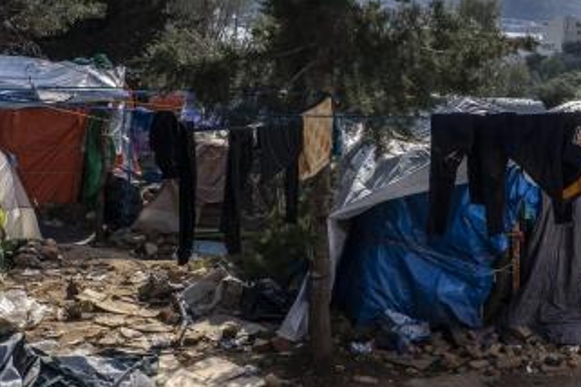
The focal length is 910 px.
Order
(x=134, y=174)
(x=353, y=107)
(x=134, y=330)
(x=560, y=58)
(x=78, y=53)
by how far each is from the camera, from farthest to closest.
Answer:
(x=560, y=58) → (x=78, y=53) → (x=134, y=174) → (x=134, y=330) → (x=353, y=107)

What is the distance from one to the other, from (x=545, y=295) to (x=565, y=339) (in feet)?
1.89

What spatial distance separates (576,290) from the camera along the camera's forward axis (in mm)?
10554

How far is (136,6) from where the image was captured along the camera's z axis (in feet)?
85.2

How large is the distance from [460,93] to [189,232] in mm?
2994

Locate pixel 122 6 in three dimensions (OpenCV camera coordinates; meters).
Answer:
(-4.71, -5.28, 25.87)

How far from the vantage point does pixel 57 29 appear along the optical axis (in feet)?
70.1

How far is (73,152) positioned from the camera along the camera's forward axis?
16899 mm

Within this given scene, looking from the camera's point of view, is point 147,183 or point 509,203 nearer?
point 509,203

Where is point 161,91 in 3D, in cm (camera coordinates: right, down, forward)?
(-122, -98, 882)

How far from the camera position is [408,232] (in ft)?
33.2

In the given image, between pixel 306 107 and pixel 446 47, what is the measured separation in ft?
4.98

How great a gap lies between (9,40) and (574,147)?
56.6 feet

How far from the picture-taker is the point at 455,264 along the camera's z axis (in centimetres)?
1016

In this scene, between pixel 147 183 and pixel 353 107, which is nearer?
pixel 353 107

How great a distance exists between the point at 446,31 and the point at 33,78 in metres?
9.63

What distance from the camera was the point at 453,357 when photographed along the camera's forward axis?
31.4ft

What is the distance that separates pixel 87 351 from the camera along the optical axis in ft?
30.8

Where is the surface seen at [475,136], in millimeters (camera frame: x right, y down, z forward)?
(1534, -471, 7474)

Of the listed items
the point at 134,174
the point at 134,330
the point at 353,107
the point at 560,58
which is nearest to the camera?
the point at 353,107

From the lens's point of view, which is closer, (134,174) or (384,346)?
(384,346)

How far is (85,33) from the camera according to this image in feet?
85.8

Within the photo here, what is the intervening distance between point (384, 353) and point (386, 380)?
58 cm
